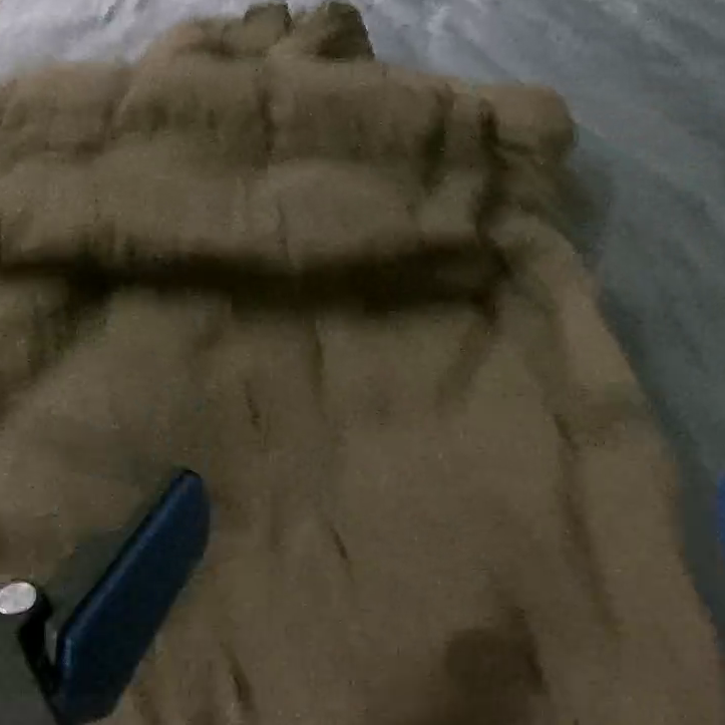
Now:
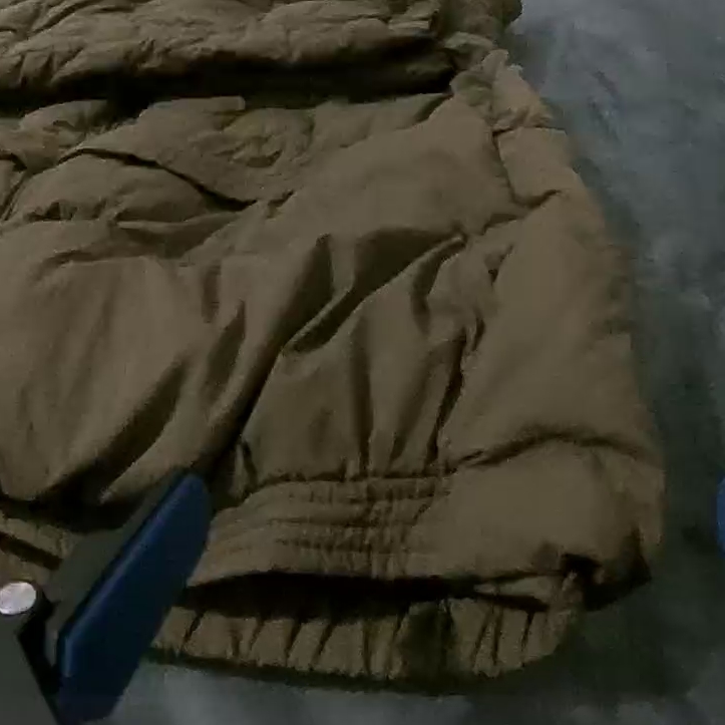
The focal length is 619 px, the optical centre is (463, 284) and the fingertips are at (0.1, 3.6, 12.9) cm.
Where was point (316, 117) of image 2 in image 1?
[325, 347]
